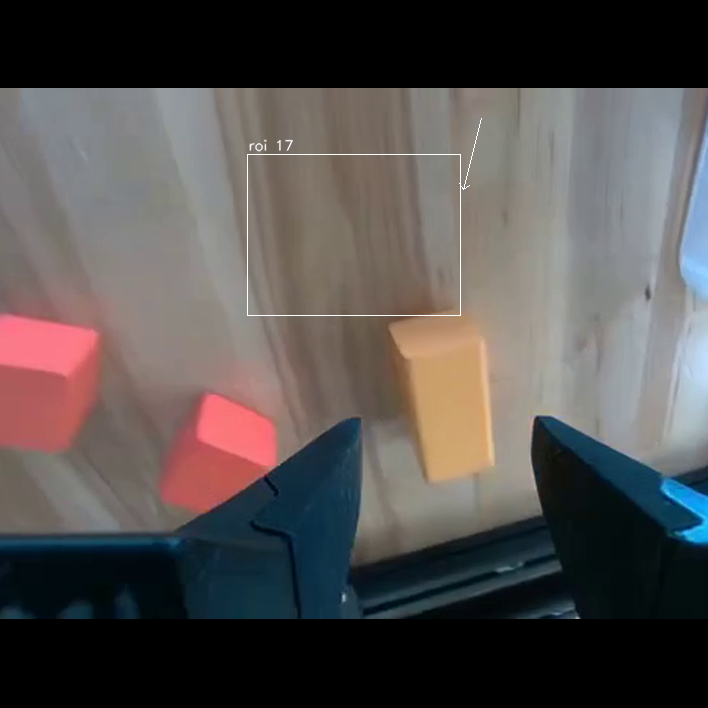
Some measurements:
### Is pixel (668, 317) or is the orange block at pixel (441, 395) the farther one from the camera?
Pixel (668, 317)

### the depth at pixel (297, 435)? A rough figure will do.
21 centimetres

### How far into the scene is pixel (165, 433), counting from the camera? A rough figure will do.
20 centimetres

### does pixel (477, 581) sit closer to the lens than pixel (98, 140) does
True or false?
False

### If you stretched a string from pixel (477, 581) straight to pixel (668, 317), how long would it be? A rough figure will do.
16 centimetres

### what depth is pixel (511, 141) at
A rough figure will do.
17 centimetres

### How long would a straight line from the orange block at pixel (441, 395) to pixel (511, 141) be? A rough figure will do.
10 centimetres

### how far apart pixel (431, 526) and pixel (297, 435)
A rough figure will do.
9 centimetres

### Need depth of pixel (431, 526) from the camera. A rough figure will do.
25 centimetres

